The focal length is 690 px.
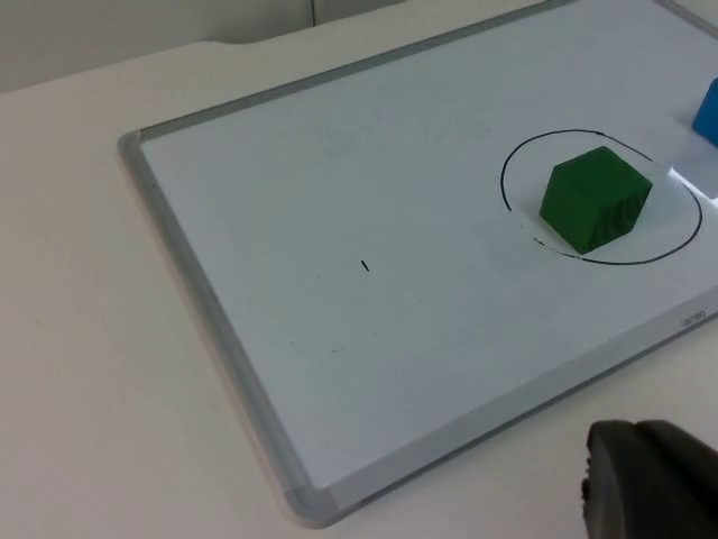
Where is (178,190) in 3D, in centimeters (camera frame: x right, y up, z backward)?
(-15.2, 7.5, -56.8)

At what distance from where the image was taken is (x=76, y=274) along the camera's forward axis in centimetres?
51.1

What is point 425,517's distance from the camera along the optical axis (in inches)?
15.28

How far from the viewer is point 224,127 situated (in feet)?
2.03

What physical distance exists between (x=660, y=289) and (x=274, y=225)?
0.943ft

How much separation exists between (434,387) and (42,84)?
19.74 inches

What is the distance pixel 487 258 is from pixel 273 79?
304 millimetres

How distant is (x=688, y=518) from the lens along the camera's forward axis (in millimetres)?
85

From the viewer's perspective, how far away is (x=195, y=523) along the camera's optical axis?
0.39 metres

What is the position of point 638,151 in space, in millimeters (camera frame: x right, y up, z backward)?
(232, 110, -585)

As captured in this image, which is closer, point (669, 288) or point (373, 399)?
point (373, 399)

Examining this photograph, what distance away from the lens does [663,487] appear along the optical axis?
9.3cm

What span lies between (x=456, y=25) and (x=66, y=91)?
39.8 cm

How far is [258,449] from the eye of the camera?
0.42m

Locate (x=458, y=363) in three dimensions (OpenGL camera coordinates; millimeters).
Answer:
(62, -53, -451)

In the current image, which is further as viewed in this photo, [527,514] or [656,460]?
[527,514]

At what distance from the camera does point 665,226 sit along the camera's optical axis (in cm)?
52.8

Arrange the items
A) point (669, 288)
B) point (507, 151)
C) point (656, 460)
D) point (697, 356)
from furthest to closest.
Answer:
point (507, 151), point (669, 288), point (697, 356), point (656, 460)

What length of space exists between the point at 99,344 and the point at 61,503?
0.366 feet

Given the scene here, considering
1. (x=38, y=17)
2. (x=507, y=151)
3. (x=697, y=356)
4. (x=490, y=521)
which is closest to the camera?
(x=490, y=521)

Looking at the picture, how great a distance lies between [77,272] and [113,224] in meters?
0.05

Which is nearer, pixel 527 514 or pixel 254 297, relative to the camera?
pixel 527 514

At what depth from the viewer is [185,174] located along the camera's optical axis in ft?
1.90
